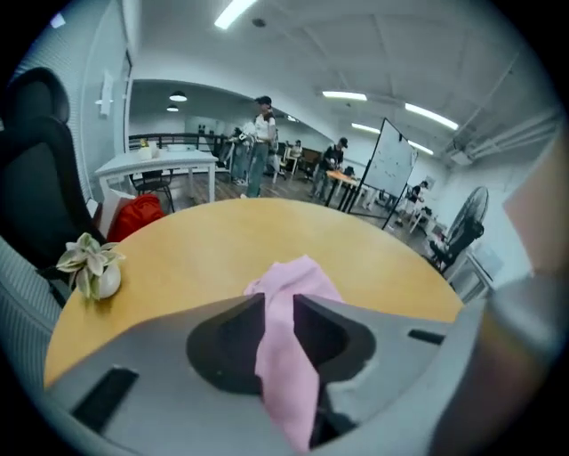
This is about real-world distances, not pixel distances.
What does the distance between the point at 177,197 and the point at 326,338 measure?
8.415 ft

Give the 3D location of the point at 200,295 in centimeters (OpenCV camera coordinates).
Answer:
(-12.5, 10.4, 17.5)

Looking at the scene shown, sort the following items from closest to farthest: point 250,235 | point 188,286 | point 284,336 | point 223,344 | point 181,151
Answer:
1. point 223,344
2. point 284,336
3. point 188,286
4. point 250,235
5. point 181,151

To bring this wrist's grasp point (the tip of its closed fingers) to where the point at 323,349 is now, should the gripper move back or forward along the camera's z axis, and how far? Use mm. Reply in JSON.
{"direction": "back", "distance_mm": 44}

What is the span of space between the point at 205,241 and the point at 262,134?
2117 millimetres

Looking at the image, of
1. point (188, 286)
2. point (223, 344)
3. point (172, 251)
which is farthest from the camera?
point (172, 251)

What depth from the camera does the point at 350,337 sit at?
4.9 cm

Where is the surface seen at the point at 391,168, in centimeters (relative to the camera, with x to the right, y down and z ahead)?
(157.9, -84.9, 152.0)

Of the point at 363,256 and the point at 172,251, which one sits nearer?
the point at 172,251

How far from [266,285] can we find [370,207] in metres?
4.545

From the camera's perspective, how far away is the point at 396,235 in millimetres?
2729

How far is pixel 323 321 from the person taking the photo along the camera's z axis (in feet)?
0.220

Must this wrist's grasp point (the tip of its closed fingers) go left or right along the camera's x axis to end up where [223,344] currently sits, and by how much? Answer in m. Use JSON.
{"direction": "left", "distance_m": 0.041}

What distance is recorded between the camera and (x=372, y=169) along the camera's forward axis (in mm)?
1449

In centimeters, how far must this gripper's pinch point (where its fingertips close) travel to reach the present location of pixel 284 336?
9.5

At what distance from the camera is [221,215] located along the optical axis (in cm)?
36.4

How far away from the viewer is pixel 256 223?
0.375m

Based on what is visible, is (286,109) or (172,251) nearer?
(172,251)

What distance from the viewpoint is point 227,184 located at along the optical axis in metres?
2.735

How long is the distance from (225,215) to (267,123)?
2.044m

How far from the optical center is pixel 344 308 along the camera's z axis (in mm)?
70

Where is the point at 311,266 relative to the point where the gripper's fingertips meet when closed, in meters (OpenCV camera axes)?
(0.049, 0.022, 0.140)

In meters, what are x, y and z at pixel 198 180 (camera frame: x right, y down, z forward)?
(-1.862, -1.061, 2.629)

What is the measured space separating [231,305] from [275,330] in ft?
0.366

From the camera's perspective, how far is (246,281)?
217 millimetres

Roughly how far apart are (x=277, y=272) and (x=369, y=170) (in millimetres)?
1828

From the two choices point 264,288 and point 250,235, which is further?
point 250,235
